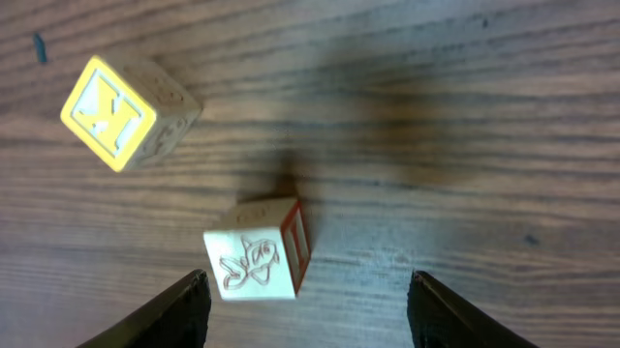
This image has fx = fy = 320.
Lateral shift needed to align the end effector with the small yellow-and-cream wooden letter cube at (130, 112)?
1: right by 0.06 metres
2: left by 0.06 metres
2: left by 0.06 metres
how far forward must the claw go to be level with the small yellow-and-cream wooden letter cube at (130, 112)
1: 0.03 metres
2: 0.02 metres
1: 0.03 metres
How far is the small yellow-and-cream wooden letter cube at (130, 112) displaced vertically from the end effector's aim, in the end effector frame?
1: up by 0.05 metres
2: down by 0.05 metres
1: up by 0.05 metres
